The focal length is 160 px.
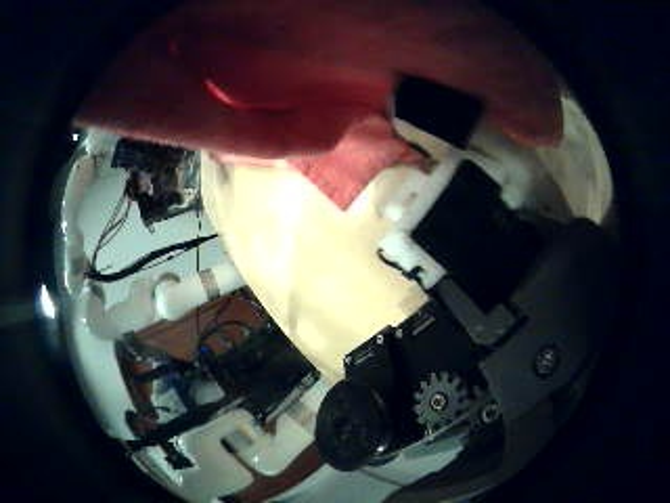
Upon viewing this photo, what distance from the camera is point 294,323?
11.60 inches

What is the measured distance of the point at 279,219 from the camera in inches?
8.46

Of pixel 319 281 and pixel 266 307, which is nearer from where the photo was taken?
pixel 319 281

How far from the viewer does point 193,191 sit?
1.10 metres

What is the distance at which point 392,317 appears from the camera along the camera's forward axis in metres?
0.14

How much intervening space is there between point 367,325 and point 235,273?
0.44 metres

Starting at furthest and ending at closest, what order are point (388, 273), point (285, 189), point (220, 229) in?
point (220, 229) > point (285, 189) > point (388, 273)

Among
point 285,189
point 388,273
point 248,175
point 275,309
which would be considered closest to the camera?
point 388,273

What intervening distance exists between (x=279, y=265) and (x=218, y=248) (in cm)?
221.1

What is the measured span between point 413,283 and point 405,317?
0.04m

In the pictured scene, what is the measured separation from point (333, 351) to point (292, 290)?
0.407 ft

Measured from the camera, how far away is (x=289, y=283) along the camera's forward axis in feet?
0.82

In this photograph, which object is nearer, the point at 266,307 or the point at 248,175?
the point at 248,175

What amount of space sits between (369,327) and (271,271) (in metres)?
0.20

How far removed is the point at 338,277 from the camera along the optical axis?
175 mm

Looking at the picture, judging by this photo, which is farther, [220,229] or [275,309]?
[220,229]

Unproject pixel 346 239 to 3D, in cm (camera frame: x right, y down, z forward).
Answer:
(1.6, -0.7, 15.2)

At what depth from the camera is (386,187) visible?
0.11m

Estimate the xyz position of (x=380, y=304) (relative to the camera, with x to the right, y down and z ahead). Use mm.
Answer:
(49, 58, 149)

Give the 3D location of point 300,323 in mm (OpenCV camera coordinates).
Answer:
(-56, 143, 275)

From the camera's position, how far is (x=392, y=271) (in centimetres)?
13.0

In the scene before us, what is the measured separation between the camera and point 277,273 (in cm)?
26.9

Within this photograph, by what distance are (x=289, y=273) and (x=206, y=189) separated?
1.810 ft
